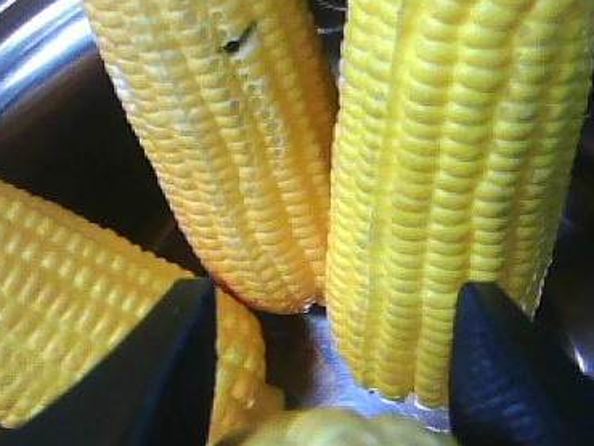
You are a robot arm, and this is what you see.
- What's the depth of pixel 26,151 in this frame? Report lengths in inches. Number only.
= 8.9
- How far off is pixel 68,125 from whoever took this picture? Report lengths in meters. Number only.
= 0.229
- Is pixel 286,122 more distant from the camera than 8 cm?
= Yes
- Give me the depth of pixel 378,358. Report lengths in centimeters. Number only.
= 19.5
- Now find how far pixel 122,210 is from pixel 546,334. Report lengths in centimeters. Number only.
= 17.7
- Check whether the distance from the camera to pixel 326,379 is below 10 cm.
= No
